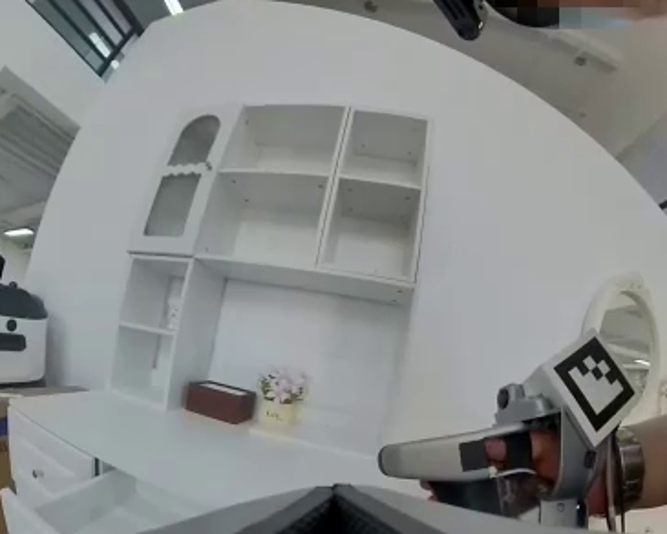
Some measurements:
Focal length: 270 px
Could you estimate how far the spot at column 205, row 234 is from the camera? [centimetres]
=> 91.9 cm
How much is the distance from the spot at column 359, row 238 to the spot at column 461, row 110? [centimetres]
=> 89.3 cm
delta depth the spot at column 461, row 110 vs the spot at column 306, row 352? [centimetres]
=> 33.5 cm
Can you tell how far the spot at column 359, row 238 is from the camera? [centimetres]
=> 108.3 cm
Estimate how far from the lens the spot at column 543, row 456 is. [centimetres]
=> 12.7 cm
depth from camera for the spot at column 417, row 289
[centimetres]
=> 76.7 cm
Depth to the spot at column 499, row 218, please. [centimetres]
=> 108.5 cm
